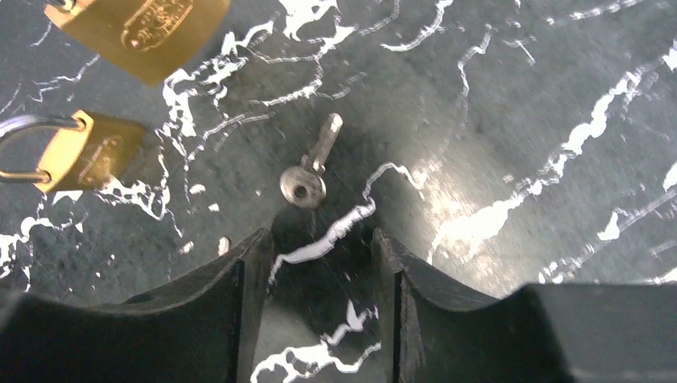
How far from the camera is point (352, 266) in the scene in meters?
0.156

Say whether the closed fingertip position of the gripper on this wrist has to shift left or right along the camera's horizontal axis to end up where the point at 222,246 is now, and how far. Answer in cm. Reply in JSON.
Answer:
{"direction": "left", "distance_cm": 4.7}

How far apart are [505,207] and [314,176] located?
83 millimetres

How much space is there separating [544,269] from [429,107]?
0.280ft

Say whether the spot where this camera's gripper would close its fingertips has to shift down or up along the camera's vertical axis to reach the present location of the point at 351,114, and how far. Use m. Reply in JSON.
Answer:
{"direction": "up", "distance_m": 0.053}

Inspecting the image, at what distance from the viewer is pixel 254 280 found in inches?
4.61

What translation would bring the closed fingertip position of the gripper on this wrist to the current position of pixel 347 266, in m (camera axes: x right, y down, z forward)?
(0.012, 0.014, 0.007)

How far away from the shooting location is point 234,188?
0.159 metres

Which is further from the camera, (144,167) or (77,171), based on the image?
(144,167)

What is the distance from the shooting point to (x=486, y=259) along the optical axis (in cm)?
15.0

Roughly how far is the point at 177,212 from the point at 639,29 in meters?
0.211

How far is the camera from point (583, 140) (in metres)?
0.142

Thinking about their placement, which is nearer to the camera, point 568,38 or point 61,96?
point 568,38

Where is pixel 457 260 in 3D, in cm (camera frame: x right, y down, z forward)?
(5.2, 2.9, 15.1)

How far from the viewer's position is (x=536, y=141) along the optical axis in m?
0.144

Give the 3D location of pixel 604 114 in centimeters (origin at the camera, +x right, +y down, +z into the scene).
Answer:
(10.9, -3.3, 14.0)

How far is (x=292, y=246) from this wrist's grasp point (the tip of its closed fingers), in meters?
0.017

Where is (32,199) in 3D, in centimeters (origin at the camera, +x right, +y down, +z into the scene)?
(-15.3, 0.2, 17.1)

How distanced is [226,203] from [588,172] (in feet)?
0.517

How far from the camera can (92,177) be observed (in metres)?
0.149

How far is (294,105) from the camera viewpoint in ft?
0.503

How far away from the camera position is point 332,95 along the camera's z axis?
0.496 ft

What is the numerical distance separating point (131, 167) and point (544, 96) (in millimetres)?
187

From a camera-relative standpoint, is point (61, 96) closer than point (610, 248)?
No

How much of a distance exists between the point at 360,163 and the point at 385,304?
0.063m
